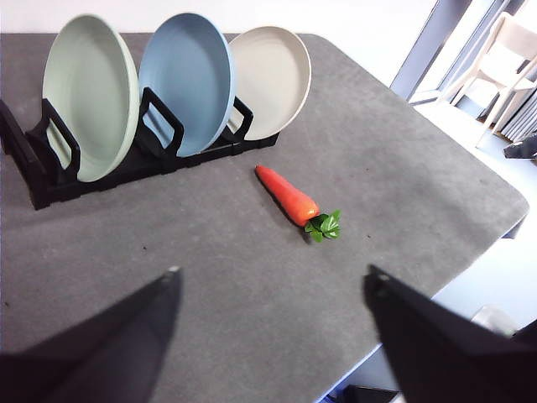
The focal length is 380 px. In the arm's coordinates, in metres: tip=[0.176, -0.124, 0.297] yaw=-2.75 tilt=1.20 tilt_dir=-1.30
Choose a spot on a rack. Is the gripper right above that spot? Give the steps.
Rack: pixel (51, 184)
Where the gripper would land: below the image
Offset right in the image ≈ -0.199 m
Offset up in the image ≈ 0.272 m
Image right, in the arm's axes = (cos(yaw), sin(yaw)) = (cos(-2.75), sin(-2.75)) = (-0.924, -0.382)
Image up, in the arm's axes = (-sin(yaw), cos(yaw)) = (0.382, -0.924)
Move = offset right * image right + offset up * image up = -0.199 * (-0.924, -0.382) + 0.272 * (0.382, -0.924) = (0.288, -0.175) m
New position = tip + move = (0.176, -0.124) + (0.288, -0.175) = (0.464, -0.299) m
Distance to move = sqrt(0.288^2 + (-0.175)^2) = 0.337 m
Lined up (within 0.02 m)? 0.337 >= 0.02, so no
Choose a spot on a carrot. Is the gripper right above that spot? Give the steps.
Carrot: pixel (299, 206)
Where the gripper would land: below the image
Offset right in the image ≈ 0.118 m
Offset up in the image ≈ 0.331 m
Image right, in the arm's axes = (cos(yaw), sin(yaw)) = (cos(-2.75), sin(-2.75)) = (-0.924, -0.382)
Image up, in the arm's axes = (-sin(yaw), cos(yaw)) = (0.382, -0.924)
Move = offset right * image right + offset up * image up = 0.118 * (-0.924, -0.382) + 0.331 * (0.382, -0.924) = (0.017, -0.351) m
New position = tip + move = (0.176, -0.124) + (0.017, -0.351) = (0.193, -0.475) m
Distance to move = sqrt(0.017^2 + (-0.351)^2) = 0.351 m
Lined up (within 0.02 m)? 0.351 >= 0.02, so no
